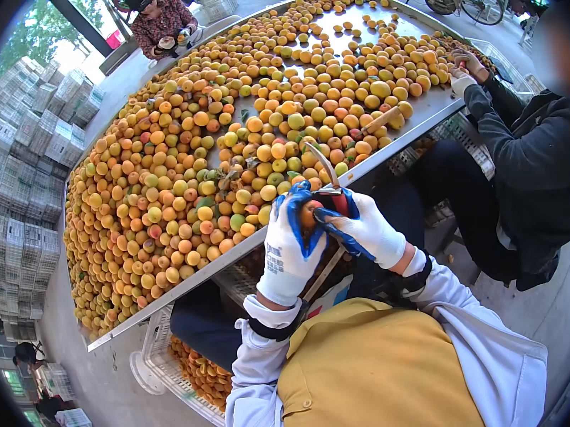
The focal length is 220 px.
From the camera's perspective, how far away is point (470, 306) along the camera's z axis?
0.801 ft

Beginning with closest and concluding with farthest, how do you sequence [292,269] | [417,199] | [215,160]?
[292,269] → [417,199] → [215,160]

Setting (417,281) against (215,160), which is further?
(215,160)

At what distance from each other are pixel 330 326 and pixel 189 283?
345mm

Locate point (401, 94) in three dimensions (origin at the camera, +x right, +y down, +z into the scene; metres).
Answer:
(0.332, -0.341, 0.493)

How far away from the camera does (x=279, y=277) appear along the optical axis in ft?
0.923

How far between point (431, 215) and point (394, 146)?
468 mm

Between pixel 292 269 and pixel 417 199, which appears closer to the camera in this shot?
pixel 292 269

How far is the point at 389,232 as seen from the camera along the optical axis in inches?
11.02

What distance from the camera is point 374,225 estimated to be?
0.274 m

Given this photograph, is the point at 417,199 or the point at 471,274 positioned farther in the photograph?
the point at 471,274

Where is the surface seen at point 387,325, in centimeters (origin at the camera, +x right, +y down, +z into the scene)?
(14.8, 16.2, 26.1)

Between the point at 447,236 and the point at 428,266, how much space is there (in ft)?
2.228

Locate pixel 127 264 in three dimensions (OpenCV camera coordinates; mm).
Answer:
(-467, 150, 512)

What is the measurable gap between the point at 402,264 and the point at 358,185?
64.7cm

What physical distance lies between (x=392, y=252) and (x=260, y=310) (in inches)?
7.92

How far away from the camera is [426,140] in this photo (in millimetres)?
837

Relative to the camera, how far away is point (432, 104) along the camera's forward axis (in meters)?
0.501

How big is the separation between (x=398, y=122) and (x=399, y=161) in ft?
0.994

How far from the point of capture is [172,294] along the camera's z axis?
0.480 metres

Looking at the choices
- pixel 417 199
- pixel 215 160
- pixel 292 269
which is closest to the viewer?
pixel 292 269

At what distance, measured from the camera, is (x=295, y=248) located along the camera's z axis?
0.269 metres

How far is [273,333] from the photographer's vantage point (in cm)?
29.4
